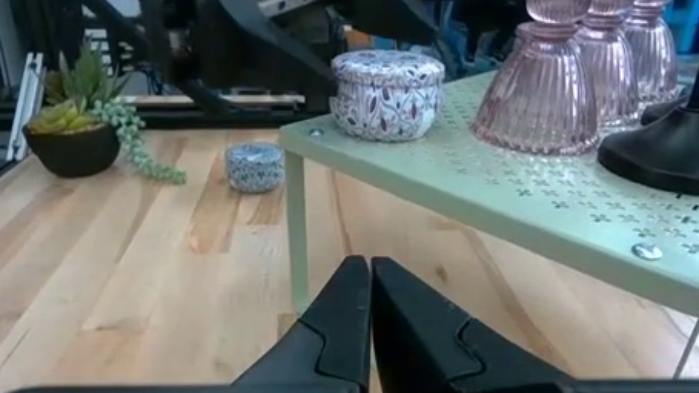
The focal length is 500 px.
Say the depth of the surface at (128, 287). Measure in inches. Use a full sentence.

The distance from the camera to the surface at (128, 287) is 14.7 inches.

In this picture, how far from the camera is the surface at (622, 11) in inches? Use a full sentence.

From the look of it, the surface at (622, 11) is 11.7 inches from the camera.

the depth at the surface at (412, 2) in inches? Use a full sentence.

The surface at (412, 2) appears at a camera distance of 12.1 inches.

